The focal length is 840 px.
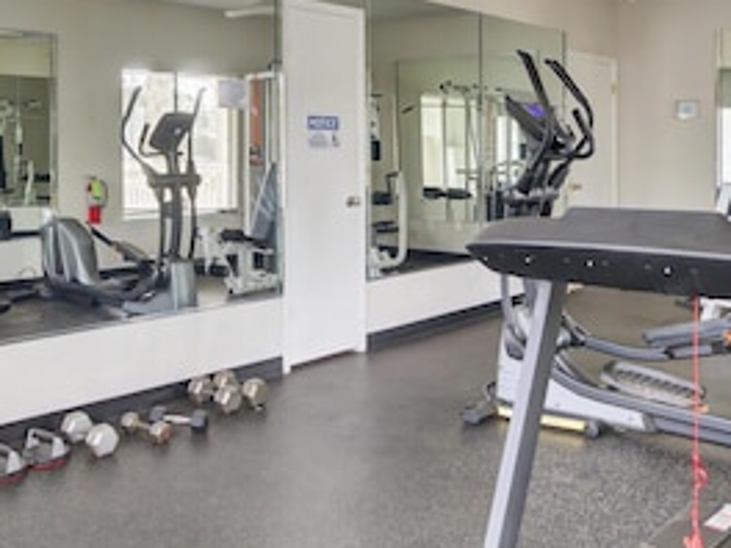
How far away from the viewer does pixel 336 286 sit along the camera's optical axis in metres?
5.62

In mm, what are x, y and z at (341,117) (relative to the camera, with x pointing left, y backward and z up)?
(173, -5584, 1065)

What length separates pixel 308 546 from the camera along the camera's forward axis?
296 centimetres

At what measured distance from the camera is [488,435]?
13.7 ft

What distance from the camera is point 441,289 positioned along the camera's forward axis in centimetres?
670

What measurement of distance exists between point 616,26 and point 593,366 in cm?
526

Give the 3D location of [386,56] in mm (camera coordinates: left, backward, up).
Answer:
(-139, -6111, 1618)

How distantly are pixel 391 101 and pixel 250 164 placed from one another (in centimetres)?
177

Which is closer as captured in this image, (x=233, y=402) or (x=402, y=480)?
(x=402, y=480)

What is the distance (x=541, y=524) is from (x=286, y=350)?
2.41 metres

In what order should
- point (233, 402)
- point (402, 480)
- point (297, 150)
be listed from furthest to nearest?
point (297, 150) > point (233, 402) > point (402, 480)

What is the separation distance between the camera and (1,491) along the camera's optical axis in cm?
334

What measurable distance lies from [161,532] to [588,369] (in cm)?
275

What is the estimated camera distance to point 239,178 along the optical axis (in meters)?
5.42

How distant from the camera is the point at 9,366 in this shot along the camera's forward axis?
12.6 feet

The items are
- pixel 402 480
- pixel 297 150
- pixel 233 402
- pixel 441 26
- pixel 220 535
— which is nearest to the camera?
pixel 220 535

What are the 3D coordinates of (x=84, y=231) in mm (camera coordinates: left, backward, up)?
(1645, -4748, 255)

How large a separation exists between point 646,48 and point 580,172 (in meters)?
1.55

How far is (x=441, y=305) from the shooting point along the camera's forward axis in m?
6.71

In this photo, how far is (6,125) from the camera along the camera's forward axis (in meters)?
4.19

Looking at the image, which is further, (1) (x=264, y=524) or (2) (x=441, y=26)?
(2) (x=441, y=26)

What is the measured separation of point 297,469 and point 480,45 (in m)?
4.57

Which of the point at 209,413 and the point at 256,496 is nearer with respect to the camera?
the point at 256,496
